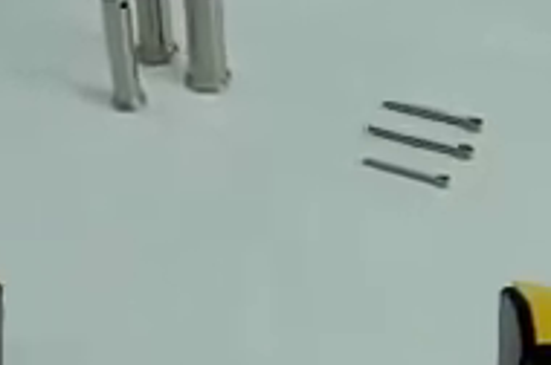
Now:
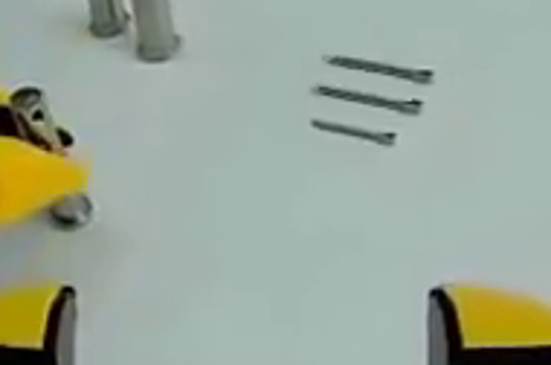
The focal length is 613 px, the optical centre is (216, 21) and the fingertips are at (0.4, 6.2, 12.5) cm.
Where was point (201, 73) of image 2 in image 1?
[252, 107]
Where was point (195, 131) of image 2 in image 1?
[245, 163]
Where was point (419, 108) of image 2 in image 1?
[469, 153]
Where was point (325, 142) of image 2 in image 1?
[377, 181]
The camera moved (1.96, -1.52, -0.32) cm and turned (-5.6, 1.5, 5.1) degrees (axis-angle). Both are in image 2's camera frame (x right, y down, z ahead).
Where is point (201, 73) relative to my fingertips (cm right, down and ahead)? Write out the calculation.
Match in image 1: (252, 107)
Lens distortion: small
Without the rotation = (252, 107) rotated by (5.6, -1.5, -5.1) degrees = (240, 44)
Parallax in x = 240 - 201 = 39 px
Pixels from centre = 240 - 216 = 24 px
Depth = (focal length * move right - pixels from centre * move ahead) / parallax = (613 * 1.96 - 24 * (-0.32)) / 39 = (1201.48 - (-7.68)) / 39 = 1209.16 / 39 = 31.0 cm
Right of the camera = (x - centre x) * depth / focal length = (201 - 216) * 31.0 / 613 = -0.8 cm
Down from the camera = (y - centre y) * depth / focal length = (73 - 21) * 31.0 / 613 = 2.6 cm
Offset = (right, down, depth) - fingertips = (-0.8, 2.6, 31.0) - (0.4, 6.2, 12.5) = (-1.2, -3.6, 18.5) cm
Would the fingertips close on that exact spot? no
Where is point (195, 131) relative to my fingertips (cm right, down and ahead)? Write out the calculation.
Match in image 1: (245, 163)
Lens distortion: small
Without the rotation = (245, 163) rotated by (5.6, -1.5, -5.1) degrees = (238, 99)
Parallax in x = 238 - 195 = 43 px
Pixels from centre = 238 - 216 = 22 px
Depth = (focal length * move right - pixels from centre * move ahead) / parallax = (613 * 1.96 - 22 * (-0.32)) / 43 = (1201.48 - (-7.04)) / 43 = 1208.52 / 43 = 28.1 cm
Right of the camera = (x - centre x) * depth / focal length = (195 - 216) * 28.1 / 613 = -1.0 cm
Down from the camera = (y - centre y) * depth / focal length = (131 - 21) * 28.1 / 613 = 5.0 cm
Offset = (right, down, depth) - fingertips = (-1.0, 5.0, 28.1) - (0.4, 6.2, 12.5) = (-1.4, -1.2, 15.6) cm
Would the fingertips close on that exact spot? no
